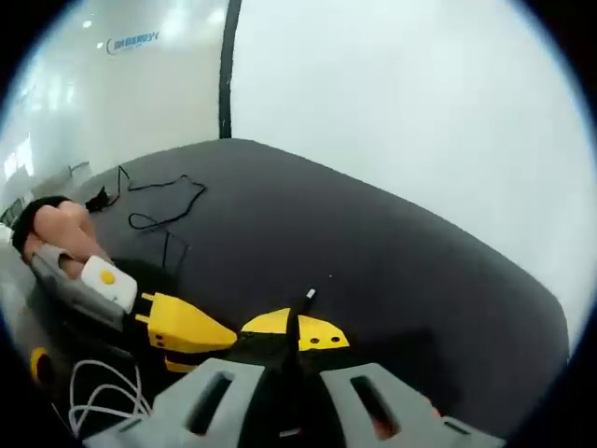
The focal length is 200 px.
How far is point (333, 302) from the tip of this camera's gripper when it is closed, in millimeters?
17

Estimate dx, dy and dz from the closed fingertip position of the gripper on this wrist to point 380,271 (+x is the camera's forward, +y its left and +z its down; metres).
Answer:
(0.035, -0.063, -0.013)

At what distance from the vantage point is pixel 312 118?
393mm

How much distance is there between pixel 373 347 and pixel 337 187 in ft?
0.850

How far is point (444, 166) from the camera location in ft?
0.739

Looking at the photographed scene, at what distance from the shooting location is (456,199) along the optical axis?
22.4cm

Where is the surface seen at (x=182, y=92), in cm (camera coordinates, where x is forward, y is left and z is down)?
(56.8, 47.9, -54.2)

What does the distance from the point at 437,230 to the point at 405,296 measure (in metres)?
0.144

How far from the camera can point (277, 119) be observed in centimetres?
48.7

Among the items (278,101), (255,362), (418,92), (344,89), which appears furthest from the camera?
(278,101)

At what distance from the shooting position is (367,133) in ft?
1.020

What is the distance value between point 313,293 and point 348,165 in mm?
294

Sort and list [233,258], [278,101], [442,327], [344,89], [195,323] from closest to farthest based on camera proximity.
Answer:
[195,323], [442,327], [233,258], [344,89], [278,101]

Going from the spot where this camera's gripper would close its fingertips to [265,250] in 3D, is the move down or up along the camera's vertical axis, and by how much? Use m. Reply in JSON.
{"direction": "up", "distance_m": 0.030}

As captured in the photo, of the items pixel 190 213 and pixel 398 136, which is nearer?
pixel 190 213

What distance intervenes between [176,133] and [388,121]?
0.792 m

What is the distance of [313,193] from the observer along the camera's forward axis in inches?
11.44

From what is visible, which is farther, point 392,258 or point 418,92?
point 418,92

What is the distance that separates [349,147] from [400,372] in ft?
1.186

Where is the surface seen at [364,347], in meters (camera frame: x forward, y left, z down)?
(0.103, -0.043, 0.080)

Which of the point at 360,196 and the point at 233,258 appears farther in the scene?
the point at 360,196

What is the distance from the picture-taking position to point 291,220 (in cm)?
22.6

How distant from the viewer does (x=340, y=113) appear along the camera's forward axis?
0.336 metres

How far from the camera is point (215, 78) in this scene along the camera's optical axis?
618 mm

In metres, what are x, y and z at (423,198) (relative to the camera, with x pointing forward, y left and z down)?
(0.271, -0.203, -0.042)

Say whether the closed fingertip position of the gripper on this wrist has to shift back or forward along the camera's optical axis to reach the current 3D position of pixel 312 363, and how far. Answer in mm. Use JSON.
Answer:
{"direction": "back", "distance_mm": 68}

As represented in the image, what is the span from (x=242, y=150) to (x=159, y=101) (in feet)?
1.640
